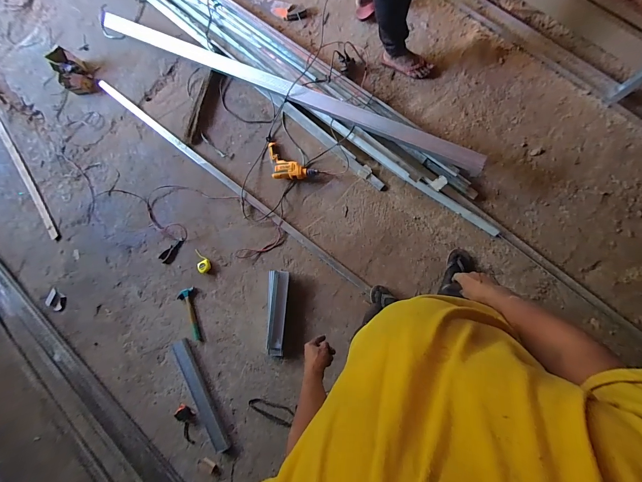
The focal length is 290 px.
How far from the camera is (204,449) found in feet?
4.815

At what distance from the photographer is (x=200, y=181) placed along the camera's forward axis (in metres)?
1.579

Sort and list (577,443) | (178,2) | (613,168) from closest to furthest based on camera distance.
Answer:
(577,443) < (613,168) < (178,2)

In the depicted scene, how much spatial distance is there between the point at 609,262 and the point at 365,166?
1.145 m

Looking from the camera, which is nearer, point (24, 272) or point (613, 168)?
point (613, 168)

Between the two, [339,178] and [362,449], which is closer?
[362,449]

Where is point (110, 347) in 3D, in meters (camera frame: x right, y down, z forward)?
(-1.143, 0.578, 1.589)

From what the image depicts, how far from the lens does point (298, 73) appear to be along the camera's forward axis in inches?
58.46

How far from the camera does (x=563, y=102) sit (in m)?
1.314

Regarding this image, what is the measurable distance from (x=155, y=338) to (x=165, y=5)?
74.13 inches

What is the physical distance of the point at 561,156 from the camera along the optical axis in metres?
1.300

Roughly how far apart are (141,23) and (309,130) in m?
1.248

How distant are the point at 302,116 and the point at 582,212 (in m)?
1.363

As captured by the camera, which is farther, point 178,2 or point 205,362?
point 178,2

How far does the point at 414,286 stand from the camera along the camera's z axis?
1.397 meters

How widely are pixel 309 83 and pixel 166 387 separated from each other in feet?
5.677

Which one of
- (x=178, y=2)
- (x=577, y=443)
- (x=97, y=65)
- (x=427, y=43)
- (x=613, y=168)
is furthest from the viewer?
(x=97, y=65)

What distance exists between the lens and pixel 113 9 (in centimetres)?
179.2

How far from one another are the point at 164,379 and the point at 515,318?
1.668 m

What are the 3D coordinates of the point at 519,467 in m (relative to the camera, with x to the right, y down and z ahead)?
(0.131, 0.150, 0.193)

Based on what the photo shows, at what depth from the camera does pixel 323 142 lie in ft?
4.809

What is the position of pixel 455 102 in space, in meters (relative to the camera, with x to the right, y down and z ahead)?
(0.647, -0.666, 1.407)

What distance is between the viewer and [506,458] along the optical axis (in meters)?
0.201
